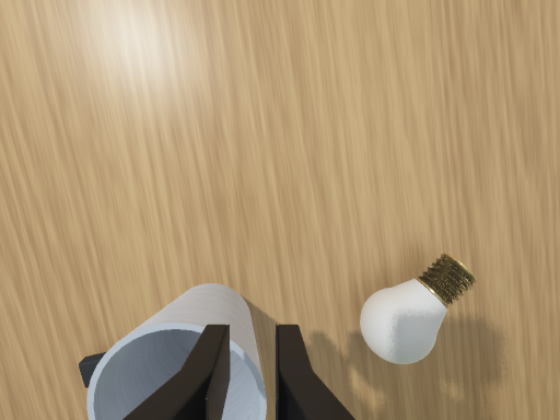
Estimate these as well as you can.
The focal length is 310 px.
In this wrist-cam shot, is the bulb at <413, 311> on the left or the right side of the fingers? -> Right
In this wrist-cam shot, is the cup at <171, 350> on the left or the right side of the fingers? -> Left
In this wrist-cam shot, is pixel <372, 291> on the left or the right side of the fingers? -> Right
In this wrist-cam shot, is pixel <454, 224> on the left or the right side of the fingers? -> Right
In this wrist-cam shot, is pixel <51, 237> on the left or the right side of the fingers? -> Left
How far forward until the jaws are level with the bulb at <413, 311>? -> Approx. 6.6 cm
